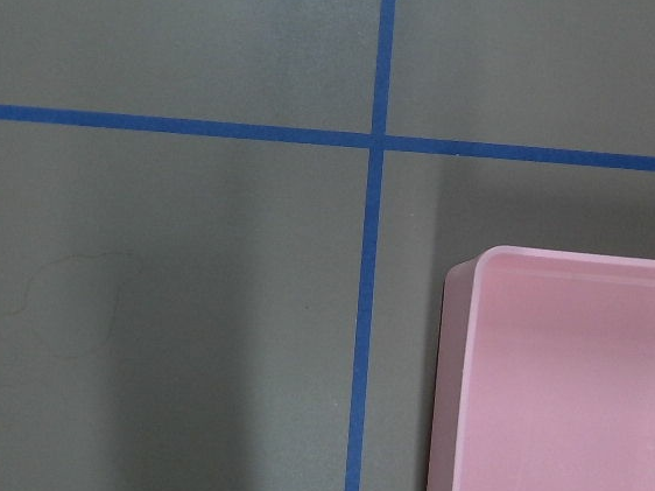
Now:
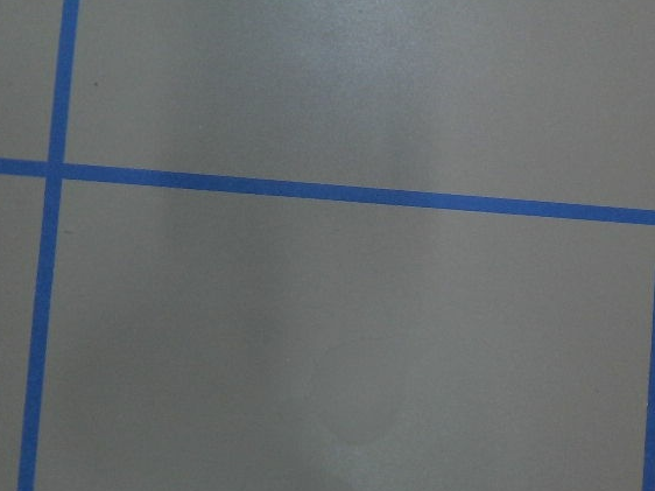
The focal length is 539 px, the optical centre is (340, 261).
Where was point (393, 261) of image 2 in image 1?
[105, 182]
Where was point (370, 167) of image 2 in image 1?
[83, 92]
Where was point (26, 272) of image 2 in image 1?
out of view
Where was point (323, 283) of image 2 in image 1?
[37, 203]
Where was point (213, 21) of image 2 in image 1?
out of view
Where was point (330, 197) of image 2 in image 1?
[44, 121]
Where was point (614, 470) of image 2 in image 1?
[323, 383]
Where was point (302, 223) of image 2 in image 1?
[17, 145]
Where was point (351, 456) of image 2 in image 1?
[65, 367]
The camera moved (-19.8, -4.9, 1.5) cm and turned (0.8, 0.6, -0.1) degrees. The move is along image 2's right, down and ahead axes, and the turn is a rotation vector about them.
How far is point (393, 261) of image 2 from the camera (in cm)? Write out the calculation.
In image 1: (105, 182)
Lens distortion: small
Corrected for the turn = (105, 182) rotated by (-0.8, -0.6, 0.1) degrees = (99, 189)
Parallax in x = 99 - 393 = -294 px
Pixels from centre = 99 - 340 = -241 px
Depth = (focal length * move right - pixels from centre * move ahead) / parallax = (539 * (-19.8) - (-241) * 1.5) / (-294) = (-10672.2 - (-361.5)) / (-294) = -10310.7 / (-294) = 35.1 cm
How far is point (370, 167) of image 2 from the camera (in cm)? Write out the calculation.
In image 1: (83, 92)
Lens distortion: small
Corrected for the turn = (83, 92) rotated by (-0.8, -0.6, 0.1) degrees = (77, 99)
Parallax in x = 77 - 370 = -293 px
Pixels from centre = 77 - 340 = -263 px
Depth = (focal length * move right - pixels from centre * move ahead) / parallax = (539 * (-19.8) - (-263) * 1.5) / (-293) = (-10672.2 - (-394.5)) / (-293) = -10277.7 / (-293) = 35.1 cm
